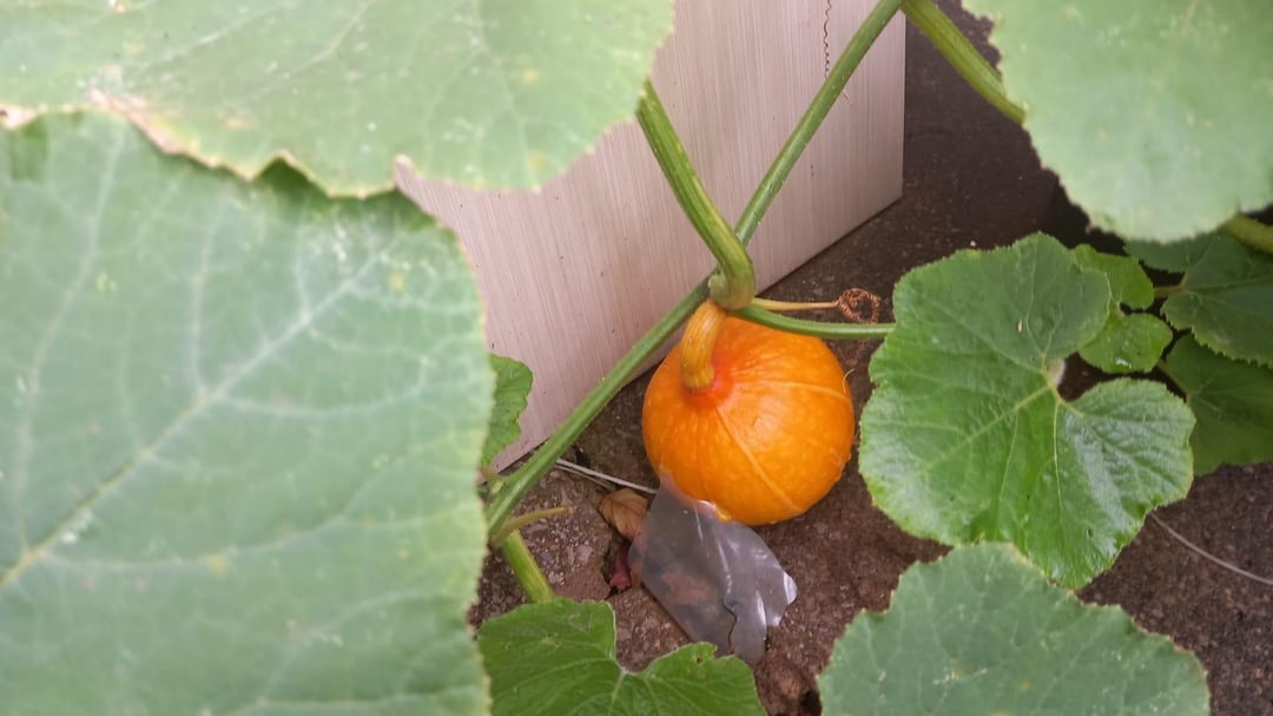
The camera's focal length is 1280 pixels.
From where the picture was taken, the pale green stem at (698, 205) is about 73.6cm away.
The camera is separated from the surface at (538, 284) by 98.4cm.
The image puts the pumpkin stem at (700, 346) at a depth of 88.7cm.
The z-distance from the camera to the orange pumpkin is 95.0cm.
